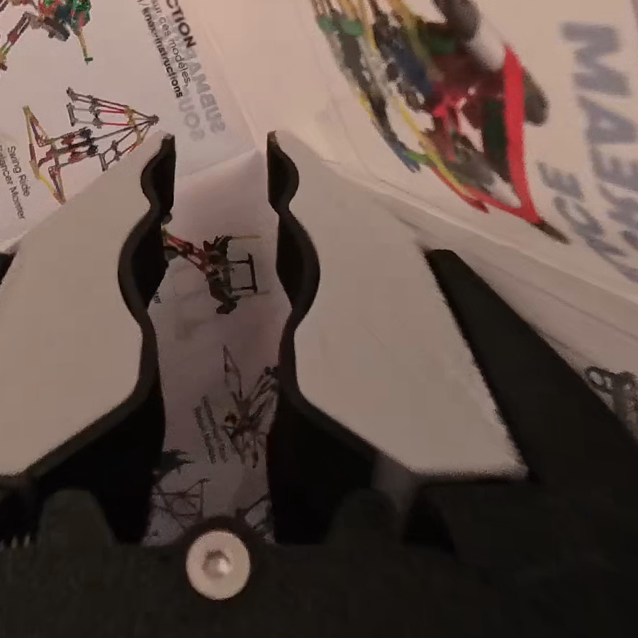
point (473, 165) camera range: 9 cm.
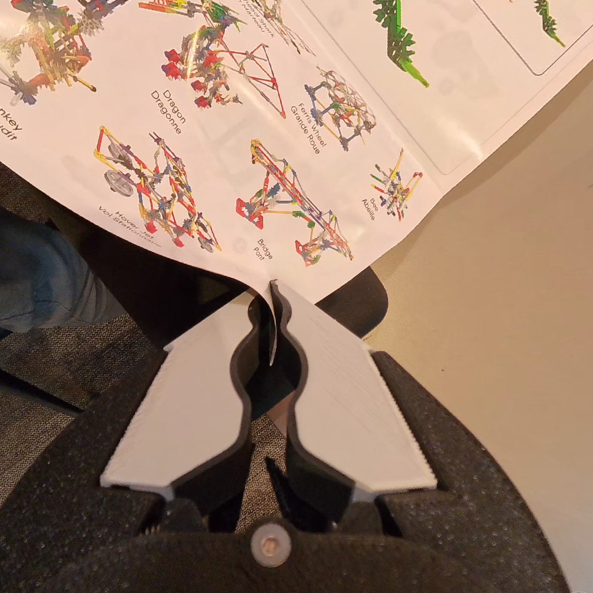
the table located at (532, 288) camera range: 19 cm.
